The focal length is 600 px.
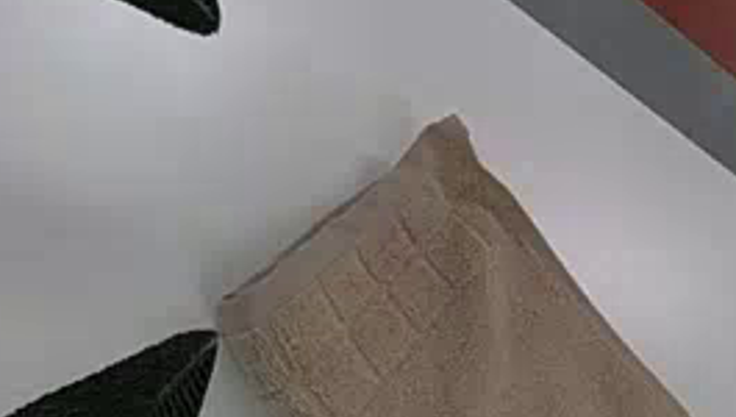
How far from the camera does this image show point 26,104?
0.881 feet

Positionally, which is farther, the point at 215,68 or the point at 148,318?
the point at 215,68

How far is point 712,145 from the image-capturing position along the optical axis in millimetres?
1838

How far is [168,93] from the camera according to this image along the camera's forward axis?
0.961 ft

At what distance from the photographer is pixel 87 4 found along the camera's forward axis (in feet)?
0.96

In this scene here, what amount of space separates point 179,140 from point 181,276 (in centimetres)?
6.3

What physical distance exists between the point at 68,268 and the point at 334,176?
12.0 centimetres

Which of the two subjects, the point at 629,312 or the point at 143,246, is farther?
the point at 629,312

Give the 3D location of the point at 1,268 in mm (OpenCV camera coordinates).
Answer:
(-134, 22, 245)

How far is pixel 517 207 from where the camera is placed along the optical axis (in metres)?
0.30

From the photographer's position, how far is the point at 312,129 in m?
0.31

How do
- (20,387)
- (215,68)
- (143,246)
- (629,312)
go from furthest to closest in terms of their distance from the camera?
(629,312), (215,68), (143,246), (20,387)

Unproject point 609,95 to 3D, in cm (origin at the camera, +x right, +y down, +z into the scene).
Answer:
(17.4, -8.1, 41.1)

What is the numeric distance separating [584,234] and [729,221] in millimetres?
148

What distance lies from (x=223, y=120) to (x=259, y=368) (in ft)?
0.40

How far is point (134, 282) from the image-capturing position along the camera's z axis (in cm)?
25.9

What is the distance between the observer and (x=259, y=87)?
312 mm

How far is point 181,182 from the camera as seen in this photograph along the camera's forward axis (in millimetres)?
280

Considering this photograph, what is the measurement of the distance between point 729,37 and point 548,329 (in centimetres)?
235.8

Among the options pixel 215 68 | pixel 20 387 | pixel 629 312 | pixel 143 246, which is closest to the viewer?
pixel 20 387

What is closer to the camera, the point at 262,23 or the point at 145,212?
the point at 145,212

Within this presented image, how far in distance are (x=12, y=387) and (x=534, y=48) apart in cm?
33.7

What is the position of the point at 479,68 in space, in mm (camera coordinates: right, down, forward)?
(71, -89, 373)
